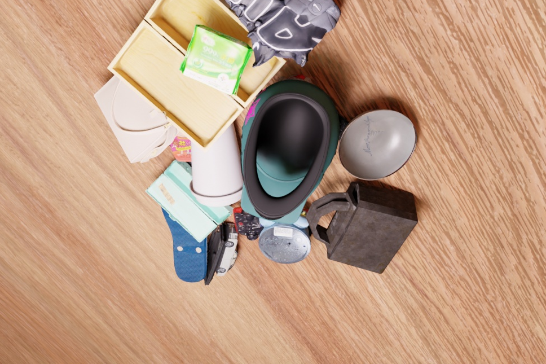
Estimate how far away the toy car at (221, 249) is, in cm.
133.1
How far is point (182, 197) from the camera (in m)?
1.22
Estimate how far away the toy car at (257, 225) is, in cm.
121.2
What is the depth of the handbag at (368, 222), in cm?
109.6
